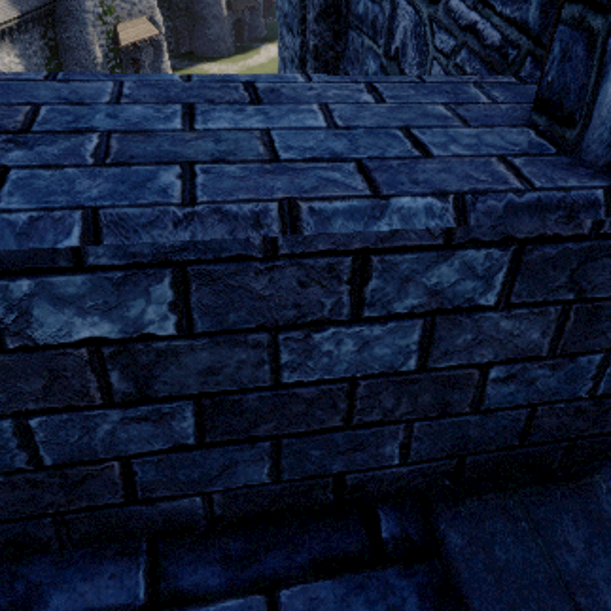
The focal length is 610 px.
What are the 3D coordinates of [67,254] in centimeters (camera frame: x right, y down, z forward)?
(-45, -10, 121)

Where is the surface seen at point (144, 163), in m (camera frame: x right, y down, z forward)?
(-0.35, -0.32, 1.40)

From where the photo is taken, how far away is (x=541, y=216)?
4.39ft

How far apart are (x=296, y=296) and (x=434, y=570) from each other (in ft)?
3.04

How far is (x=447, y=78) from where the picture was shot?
6.72 ft

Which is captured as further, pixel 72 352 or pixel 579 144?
pixel 579 144

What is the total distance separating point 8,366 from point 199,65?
65.9 meters

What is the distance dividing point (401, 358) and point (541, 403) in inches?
20.4

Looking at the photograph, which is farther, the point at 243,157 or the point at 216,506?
the point at 216,506

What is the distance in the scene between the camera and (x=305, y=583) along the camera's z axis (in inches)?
64.9

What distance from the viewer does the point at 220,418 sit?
154 cm

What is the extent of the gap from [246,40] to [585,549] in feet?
247

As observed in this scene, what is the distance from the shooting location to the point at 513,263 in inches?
54.9

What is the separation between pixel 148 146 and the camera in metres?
1.47

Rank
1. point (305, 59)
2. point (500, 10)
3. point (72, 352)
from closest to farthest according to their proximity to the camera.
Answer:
1. point (72, 352)
2. point (500, 10)
3. point (305, 59)

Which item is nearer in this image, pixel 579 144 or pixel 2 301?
pixel 2 301

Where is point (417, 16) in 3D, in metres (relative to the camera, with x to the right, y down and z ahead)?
(0.61, -1.53, 3.19)

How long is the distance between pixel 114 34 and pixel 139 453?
2134 inches

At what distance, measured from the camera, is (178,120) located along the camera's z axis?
162 cm

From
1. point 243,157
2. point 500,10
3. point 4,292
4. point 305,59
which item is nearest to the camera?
point 4,292

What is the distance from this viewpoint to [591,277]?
1.46 metres

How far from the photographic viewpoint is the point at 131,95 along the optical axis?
5.79 feet

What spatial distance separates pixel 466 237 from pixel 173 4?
67.8 meters
